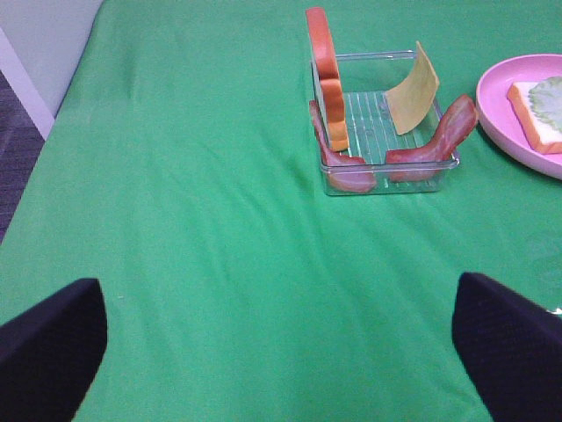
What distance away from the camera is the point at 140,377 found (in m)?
0.350

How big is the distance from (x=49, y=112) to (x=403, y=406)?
0.517m

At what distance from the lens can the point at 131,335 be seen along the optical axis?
373 millimetres

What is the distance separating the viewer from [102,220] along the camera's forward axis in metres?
0.453

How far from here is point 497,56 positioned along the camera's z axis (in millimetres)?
600

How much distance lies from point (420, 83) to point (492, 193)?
0.148m

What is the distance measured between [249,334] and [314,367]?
2.37 inches

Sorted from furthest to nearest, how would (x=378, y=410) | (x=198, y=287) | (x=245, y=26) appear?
1. (x=245, y=26)
2. (x=198, y=287)
3. (x=378, y=410)

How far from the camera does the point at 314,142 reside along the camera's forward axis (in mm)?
510

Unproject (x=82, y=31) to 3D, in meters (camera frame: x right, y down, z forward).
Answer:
(-0.297, -0.242, 0.662)

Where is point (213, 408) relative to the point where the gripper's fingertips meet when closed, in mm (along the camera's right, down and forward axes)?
(-50, 133, 212)

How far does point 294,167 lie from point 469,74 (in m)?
0.282

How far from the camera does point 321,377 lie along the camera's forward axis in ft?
1.128

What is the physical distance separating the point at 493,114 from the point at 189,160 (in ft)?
1.193

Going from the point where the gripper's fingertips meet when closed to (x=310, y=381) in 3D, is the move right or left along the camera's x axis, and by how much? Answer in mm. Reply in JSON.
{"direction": "right", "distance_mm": 25}

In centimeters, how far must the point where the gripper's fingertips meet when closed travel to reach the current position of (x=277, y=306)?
27.2

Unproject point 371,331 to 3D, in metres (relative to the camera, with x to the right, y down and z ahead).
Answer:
(0.078, 0.117, 0.365)

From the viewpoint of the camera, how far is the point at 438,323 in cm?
36.7

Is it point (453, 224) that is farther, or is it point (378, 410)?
point (453, 224)

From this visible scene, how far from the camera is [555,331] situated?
0.286 ft

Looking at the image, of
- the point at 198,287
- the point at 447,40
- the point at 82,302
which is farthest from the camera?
the point at 447,40

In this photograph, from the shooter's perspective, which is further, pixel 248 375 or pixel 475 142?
pixel 475 142

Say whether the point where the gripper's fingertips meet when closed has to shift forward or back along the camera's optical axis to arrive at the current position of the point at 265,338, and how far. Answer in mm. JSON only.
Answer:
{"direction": "forward", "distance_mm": 245}

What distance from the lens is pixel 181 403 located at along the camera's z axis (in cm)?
33.7

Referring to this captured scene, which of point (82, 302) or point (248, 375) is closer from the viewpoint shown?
point (82, 302)

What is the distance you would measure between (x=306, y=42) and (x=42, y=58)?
0.355 m

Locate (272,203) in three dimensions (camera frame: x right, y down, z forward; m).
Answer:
(-0.007, 0.013, 0.457)
